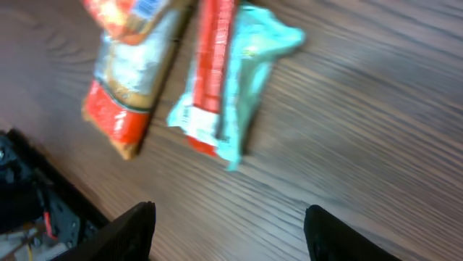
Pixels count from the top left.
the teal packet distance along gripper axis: 3.6 in
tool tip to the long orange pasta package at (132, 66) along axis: 5.7 in
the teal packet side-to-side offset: Right: 0.9 in
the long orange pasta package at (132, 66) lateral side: Left
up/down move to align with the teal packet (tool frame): Up: 2.4 in
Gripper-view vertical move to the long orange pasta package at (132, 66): Up
